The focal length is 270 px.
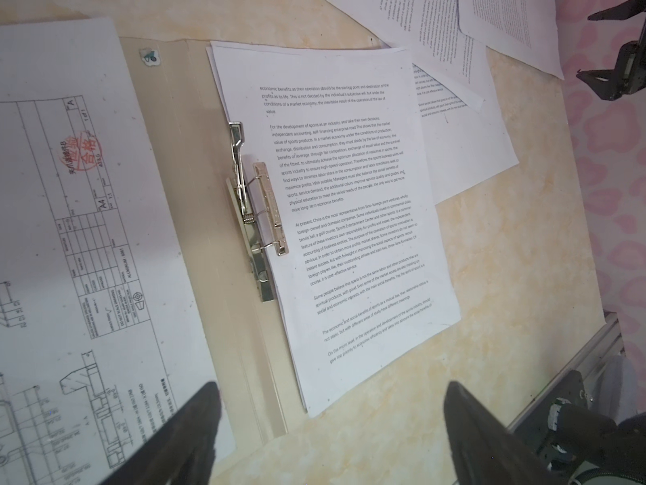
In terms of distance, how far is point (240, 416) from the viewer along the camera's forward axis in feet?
0.71

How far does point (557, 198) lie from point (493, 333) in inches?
11.40

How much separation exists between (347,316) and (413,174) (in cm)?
17.1

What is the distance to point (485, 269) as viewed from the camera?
370 millimetres

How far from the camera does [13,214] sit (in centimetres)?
16.9

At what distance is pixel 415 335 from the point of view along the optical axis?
0.992ft

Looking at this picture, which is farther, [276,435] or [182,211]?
[276,435]

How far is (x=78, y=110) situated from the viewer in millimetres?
185

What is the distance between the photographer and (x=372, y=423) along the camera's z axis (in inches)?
10.73

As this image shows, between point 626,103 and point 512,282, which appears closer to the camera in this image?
point 512,282

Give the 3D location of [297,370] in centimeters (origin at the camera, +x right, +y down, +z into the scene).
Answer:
(-2.2, 10.4, 23.9)

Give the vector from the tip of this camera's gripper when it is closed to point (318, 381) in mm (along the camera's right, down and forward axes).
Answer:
(-6, 67, 152)

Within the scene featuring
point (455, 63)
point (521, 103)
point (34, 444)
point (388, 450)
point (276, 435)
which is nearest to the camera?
point (34, 444)

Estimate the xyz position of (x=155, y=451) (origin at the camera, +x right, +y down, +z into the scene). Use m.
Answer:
(-0.040, 0.047, 0.066)

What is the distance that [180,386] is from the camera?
20.0 cm

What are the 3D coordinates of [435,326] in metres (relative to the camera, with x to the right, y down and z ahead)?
(0.131, 0.092, 0.314)

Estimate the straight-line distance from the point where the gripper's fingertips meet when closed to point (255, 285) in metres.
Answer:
0.15

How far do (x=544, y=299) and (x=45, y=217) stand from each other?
602 mm

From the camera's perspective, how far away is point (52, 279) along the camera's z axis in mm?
175

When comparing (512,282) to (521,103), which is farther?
(521,103)

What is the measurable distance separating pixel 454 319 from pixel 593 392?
0.40 m

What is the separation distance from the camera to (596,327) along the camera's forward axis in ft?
1.67

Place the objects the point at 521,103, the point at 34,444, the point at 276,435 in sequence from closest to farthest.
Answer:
the point at 34,444, the point at 276,435, the point at 521,103

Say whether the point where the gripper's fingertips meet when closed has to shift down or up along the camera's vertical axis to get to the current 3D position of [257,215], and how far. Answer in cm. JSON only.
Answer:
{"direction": "up", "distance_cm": 7.1}

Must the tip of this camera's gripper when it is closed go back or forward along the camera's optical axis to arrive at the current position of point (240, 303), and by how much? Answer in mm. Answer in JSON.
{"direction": "forward", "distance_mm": 129}

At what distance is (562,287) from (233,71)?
0.58m

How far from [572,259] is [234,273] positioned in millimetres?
594
